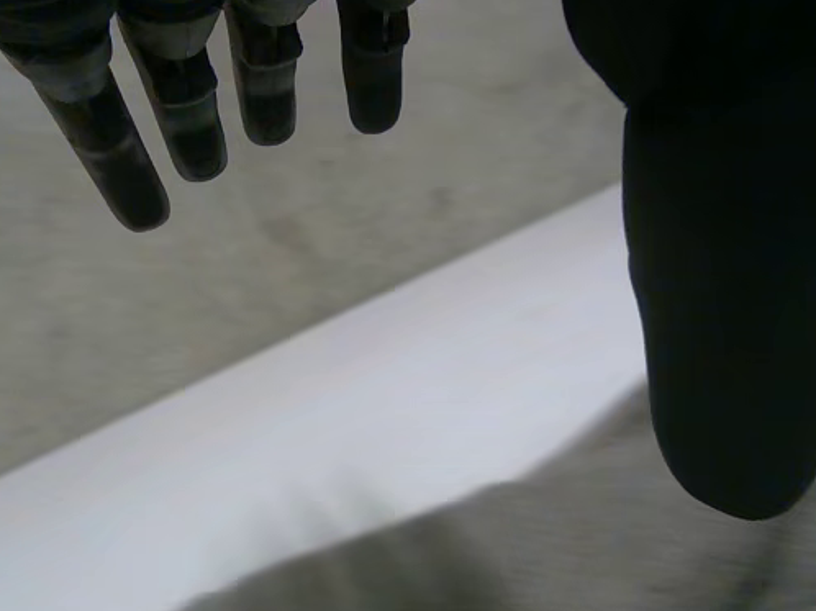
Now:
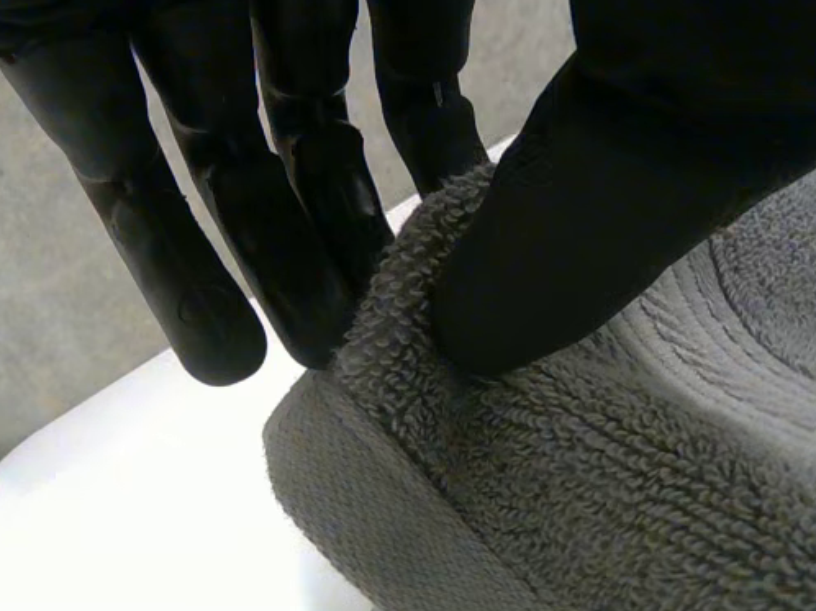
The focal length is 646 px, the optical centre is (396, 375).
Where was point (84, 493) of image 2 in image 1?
out of view
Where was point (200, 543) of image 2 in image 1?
out of view
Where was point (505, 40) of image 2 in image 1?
[369, 210]
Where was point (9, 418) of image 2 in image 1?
out of view
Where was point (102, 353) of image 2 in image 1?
out of view
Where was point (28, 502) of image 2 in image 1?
out of view
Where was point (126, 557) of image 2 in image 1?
out of view
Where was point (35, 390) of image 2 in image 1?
out of view
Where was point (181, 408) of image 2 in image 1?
out of view
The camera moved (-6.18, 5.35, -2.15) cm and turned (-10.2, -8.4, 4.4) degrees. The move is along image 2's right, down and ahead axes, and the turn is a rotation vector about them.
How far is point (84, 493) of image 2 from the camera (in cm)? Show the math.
Match in image 1: out of view, so can't triangulate
Depth by eye ≈ 48.2 cm
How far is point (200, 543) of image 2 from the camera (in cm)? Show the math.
Match in image 1: out of view, so can't triangulate
Depth by eye ≈ 35.1 cm
